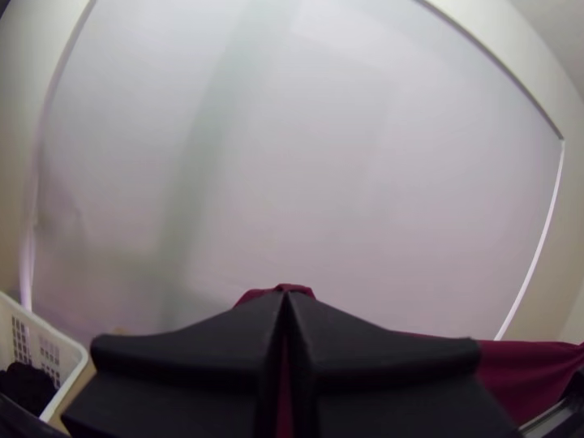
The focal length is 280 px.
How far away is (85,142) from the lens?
587 mm

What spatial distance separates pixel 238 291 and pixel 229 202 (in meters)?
0.244

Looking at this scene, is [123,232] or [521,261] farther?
[521,261]

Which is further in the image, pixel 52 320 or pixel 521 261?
pixel 521 261

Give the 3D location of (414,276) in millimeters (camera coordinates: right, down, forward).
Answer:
(388, 182, 815)

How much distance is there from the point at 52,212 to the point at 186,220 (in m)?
0.441

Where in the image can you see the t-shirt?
(279, 289)

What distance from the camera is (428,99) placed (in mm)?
715

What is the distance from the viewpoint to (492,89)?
2.438 ft

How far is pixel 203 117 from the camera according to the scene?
25.21 inches

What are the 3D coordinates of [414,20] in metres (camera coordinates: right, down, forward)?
(0.391, -0.629, 0.660)

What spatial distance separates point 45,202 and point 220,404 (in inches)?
35.63

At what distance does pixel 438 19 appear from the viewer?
26.28 inches

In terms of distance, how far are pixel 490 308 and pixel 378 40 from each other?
1081 mm

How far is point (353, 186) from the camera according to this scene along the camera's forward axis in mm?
731

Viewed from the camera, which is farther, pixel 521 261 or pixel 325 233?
pixel 521 261

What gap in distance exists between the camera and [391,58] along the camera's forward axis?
2.222 ft

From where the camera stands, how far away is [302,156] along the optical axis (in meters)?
0.698
